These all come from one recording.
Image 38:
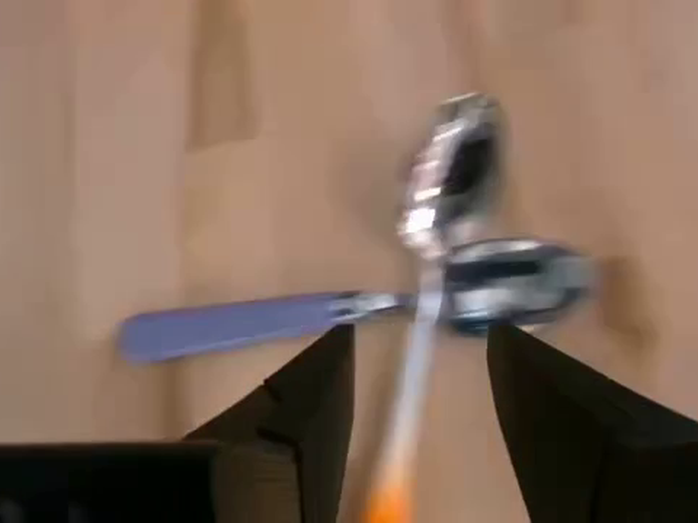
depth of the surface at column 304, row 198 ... 0.18m
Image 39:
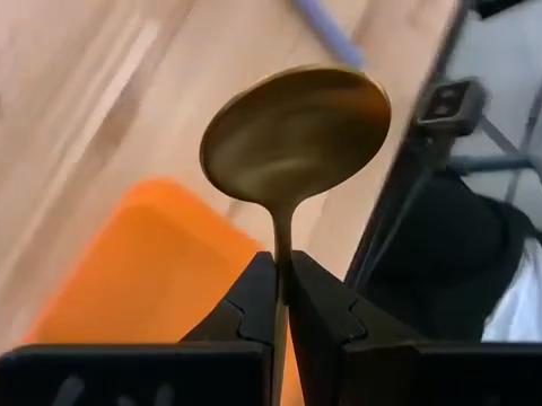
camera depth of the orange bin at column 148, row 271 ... 0.24m
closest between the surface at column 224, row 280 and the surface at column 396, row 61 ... the surface at column 224, row 280
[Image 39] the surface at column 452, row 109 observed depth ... 0.31m
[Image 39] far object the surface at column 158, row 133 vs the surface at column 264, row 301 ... the surface at column 158, row 133
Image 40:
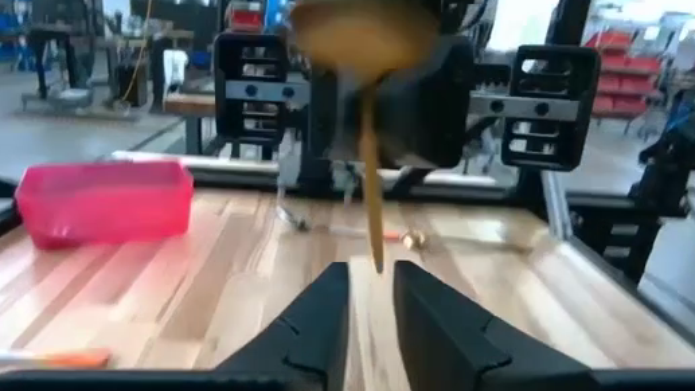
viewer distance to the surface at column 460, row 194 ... 0.75m
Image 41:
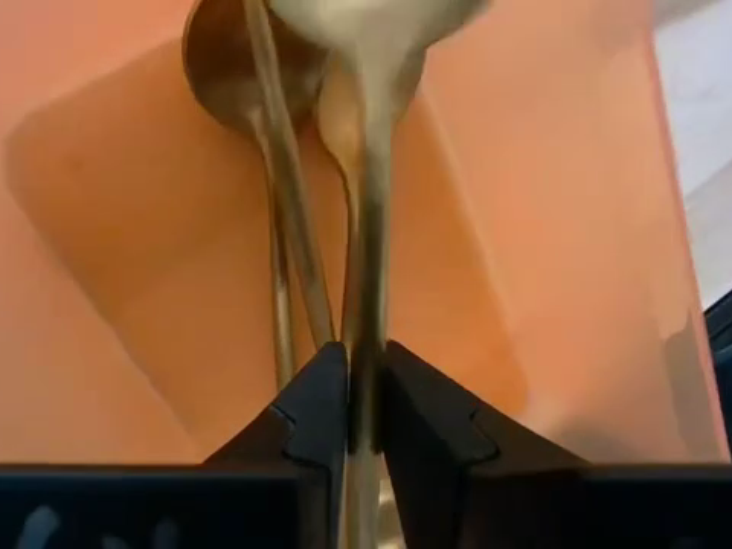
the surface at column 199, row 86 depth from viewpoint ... 0.12m
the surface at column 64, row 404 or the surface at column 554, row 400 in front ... the surface at column 64, row 404
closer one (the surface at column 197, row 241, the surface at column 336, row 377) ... the surface at column 336, row 377
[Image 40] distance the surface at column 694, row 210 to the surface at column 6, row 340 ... 0.97m
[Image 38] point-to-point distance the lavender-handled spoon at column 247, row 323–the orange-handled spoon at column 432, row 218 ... 0.08m
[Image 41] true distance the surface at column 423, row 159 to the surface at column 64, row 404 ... 0.12m
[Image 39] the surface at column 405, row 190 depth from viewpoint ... 0.34m
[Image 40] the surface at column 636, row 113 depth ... 4.97m
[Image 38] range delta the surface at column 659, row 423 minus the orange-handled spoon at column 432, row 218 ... -0.10m
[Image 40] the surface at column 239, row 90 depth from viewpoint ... 0.23m
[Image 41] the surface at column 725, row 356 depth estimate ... 0.21m
